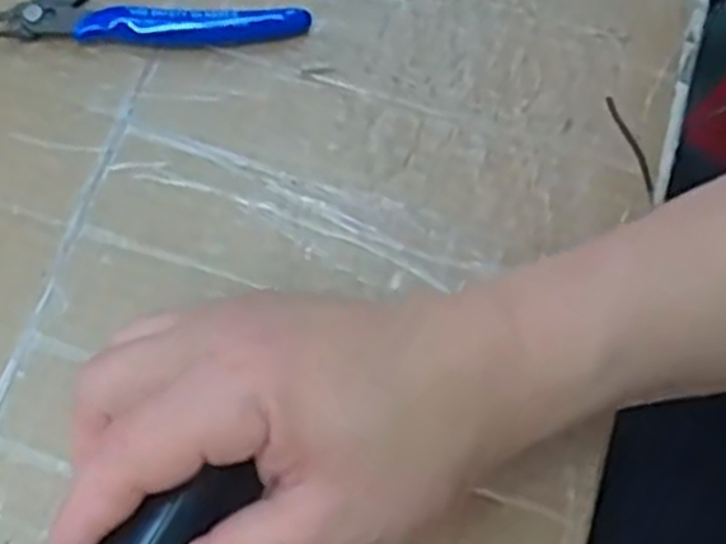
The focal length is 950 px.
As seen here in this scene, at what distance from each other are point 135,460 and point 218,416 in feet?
0.089

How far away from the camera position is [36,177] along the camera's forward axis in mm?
344

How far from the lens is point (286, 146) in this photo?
0.357m

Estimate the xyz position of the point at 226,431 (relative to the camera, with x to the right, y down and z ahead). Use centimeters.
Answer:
(-3.6, 4.2, 24.8)

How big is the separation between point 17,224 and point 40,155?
30mm

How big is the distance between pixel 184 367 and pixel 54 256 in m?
0.104

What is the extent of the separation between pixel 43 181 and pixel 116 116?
3.9 cm

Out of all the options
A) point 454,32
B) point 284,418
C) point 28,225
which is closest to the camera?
point 284,418

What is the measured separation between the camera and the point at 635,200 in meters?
0.365

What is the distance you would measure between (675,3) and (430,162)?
0.129m

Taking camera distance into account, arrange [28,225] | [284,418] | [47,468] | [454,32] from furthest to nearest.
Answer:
[454,32] > [28,225] > [47,468] > [284,418]

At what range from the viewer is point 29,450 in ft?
1.002

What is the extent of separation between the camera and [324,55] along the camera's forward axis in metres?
0.374

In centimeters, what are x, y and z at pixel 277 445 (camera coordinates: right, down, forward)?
(-2.3, 4.6, 25.1)

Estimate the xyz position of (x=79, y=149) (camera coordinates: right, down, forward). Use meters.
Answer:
(-0.108, -0.047, 0.351)

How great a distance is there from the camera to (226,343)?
25.8cm

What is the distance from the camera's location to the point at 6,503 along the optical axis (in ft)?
0.983

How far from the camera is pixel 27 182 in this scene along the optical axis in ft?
1.124

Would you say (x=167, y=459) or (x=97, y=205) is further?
(x=97, y=205)

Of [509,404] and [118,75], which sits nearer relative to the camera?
[509,404]

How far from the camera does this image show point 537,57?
383 millimetres

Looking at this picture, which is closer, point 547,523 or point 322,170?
point 547,523

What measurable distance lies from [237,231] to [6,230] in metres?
0.085
